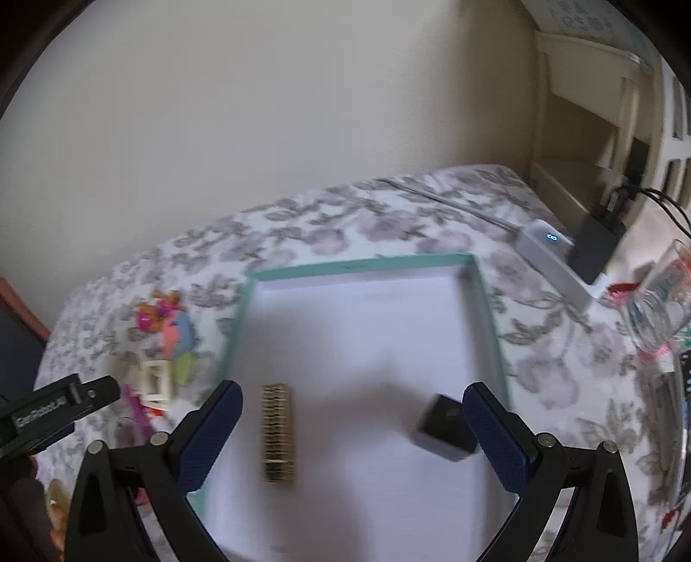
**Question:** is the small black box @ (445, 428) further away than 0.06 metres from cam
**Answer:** Yes

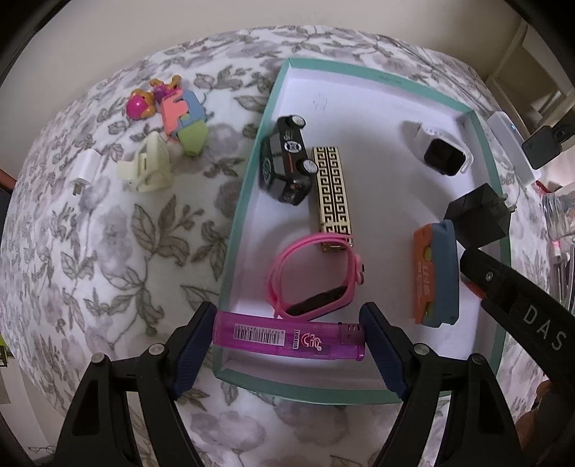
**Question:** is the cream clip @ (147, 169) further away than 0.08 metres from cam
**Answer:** Yes

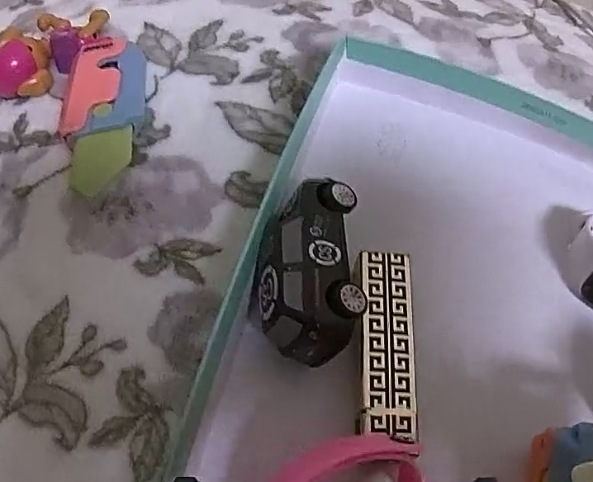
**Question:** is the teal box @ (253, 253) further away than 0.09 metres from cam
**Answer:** Yes

